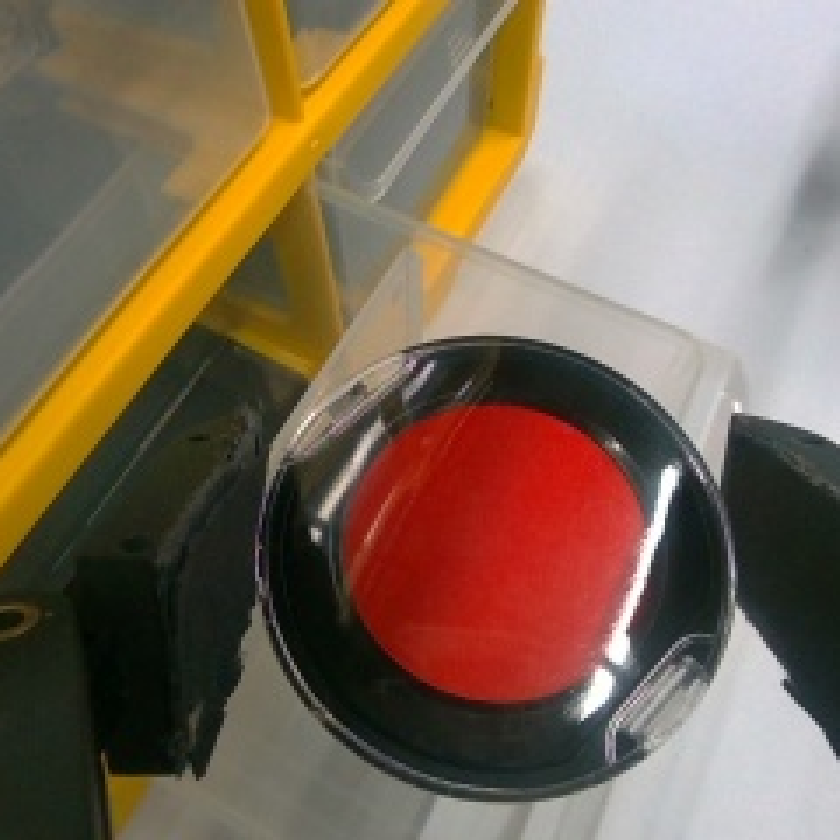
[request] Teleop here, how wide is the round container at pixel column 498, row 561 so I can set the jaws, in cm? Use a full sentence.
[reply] The width of the round container at pixel column 498, row 561 is 5.3 cm.
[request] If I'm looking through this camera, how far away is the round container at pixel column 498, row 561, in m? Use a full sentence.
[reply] In this image, the depth of the round container at pixel column 498, row 561 is roughly 0.085 m.
